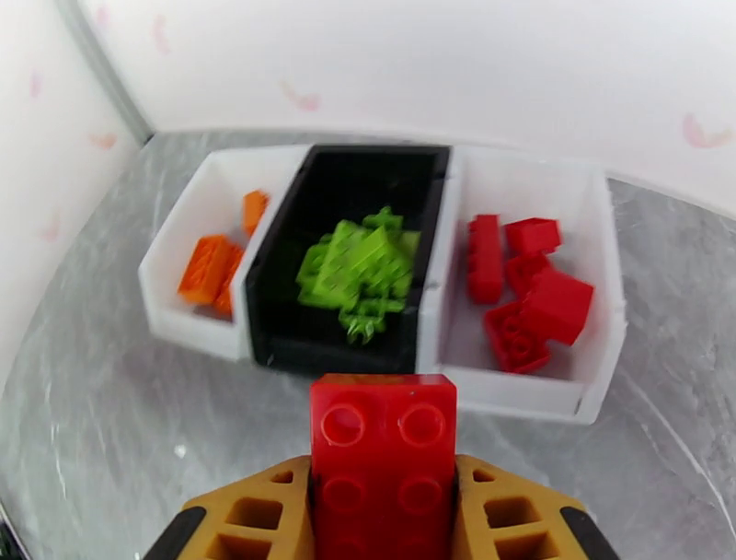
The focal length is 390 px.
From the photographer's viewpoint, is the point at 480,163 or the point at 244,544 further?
the point at 480,163

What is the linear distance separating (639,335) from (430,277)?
0.606 ft

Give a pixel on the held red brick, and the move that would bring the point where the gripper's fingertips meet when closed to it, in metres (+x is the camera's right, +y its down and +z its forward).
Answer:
[383,451], offset (-0.001, -0.015, -0.017)

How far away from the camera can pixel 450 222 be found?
242 millimetres

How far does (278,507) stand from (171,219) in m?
0.312

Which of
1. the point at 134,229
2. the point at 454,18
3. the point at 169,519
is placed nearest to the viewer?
the point at 169,519

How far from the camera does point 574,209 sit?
27.9cm

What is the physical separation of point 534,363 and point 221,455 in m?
0.247

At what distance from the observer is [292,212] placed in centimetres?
28.0

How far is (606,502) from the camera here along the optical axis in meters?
0.193

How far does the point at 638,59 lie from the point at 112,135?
0.829 m

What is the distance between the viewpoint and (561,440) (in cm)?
22.6

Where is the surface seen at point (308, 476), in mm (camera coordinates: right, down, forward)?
(-15, 43, 77)

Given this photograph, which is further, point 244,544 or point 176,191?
point 176,191

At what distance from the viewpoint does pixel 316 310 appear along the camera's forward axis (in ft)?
1.021

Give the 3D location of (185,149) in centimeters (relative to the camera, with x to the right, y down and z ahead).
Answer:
(-30.1, -21.1, 52.6)

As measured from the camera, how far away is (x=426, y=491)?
71 mm

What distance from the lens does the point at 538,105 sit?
13.19 inches
